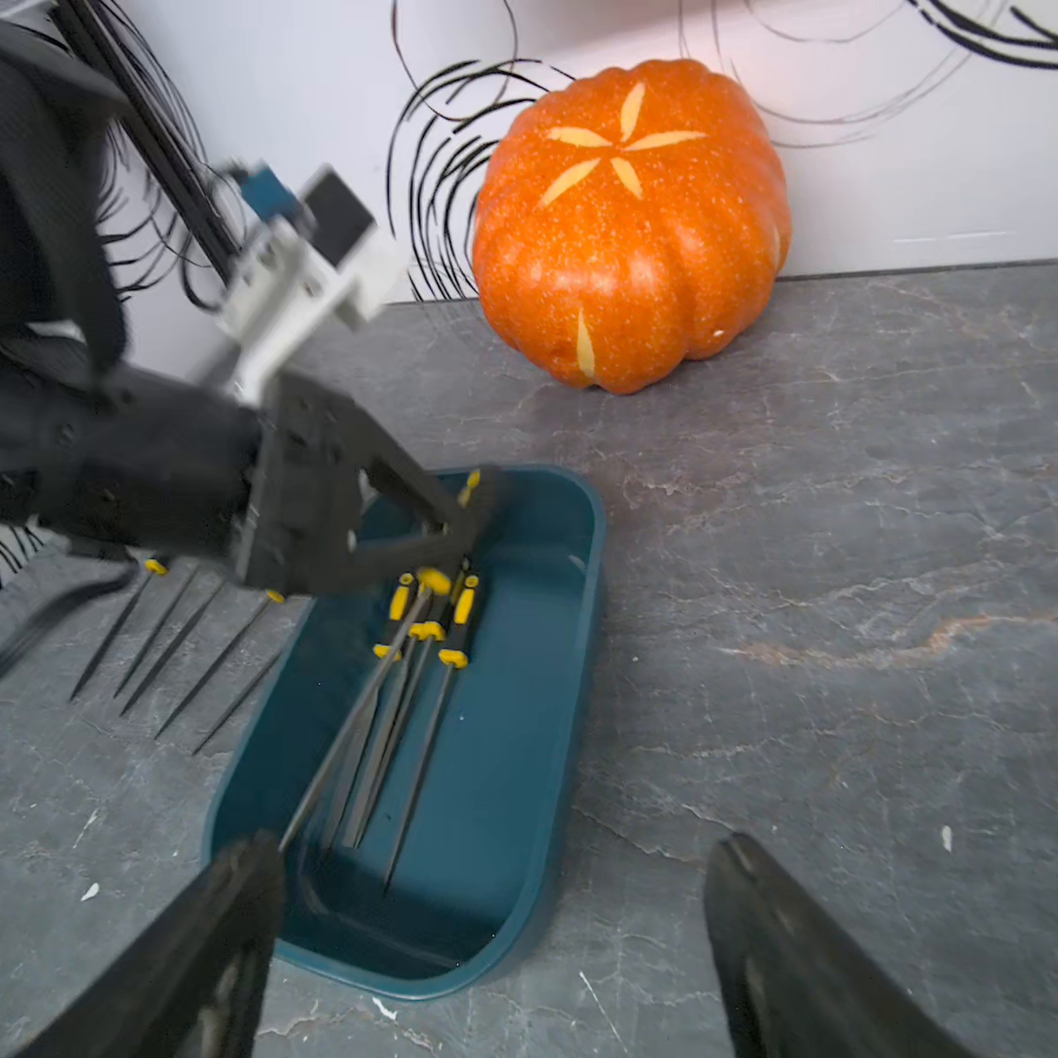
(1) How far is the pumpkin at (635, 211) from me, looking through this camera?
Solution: Roughly 37.3 cm.
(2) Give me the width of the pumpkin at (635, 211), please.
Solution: 21.2 cm
